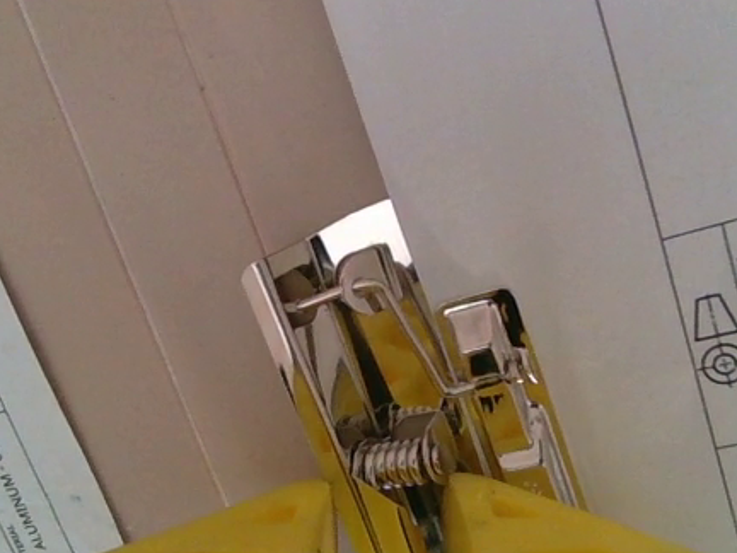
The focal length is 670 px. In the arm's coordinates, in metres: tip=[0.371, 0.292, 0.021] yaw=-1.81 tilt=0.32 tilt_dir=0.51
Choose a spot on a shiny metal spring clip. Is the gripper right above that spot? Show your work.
Shiny metal spring clip: at (403, 383)
Going straight down, the gripper lands at: (395, 506)
Offset right in the image: about 0.001 m
Offset up in the image: about 0.018 m
Image right, in the arm's axes = (cos(yaw), sin(yaw)) = (cos(-1.81), sin(-1.81)) = (-0.237, -0.972)
Image up, in the arm's axes = (-sin(yaw), cos(yaw)) = (0.972, -0.237)
Move = offset right * image right + offset up * image up = 0.001 * (-0.237, -0.972) + 0.018 * (0.972, -0.237) = (0.017, -0.005) m
New position = tip + move = (0.371, 0.292) + (0.017, -0.005) = (0.388, 0.287) m
Distance to move = sqrt(0.017^2 + (-0.005)^2) = 0.018 m
Lined up (within 0.02 m)? 0.018 < 0.02, so yes
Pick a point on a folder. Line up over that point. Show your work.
Folder: at (98, 108)
Going straight down, the gripper lands at: (395, 506)
Offset right in the image: about -0.041 m
Offset up in the image: about 0.054 m
Image right, in the arm's axes = (cos(yaw), sin(yaw)) = (cos(-1.81), sin(-1.81)) = (-0.237, -0.972)
Image up, in the arm's axes = (-sin(yaw), cos(yaw)) = (0.972, -0.237)
Move = offset right * image right + offset up * image up = -0.041 * (-0.237, -0.972) + 0.054 * (0.972, -0.237) = (0.062, 0.027) m
New position = tip + move = (0.371, 0.292) + (0.062, 0.027) = (0.433, 0.319) m
Distance to move = sqrt(0.062^2 + 0.027^2) = 0.068 m
Lined up before the move (within 0.02 m)? 0.068 >= 0.02, so no
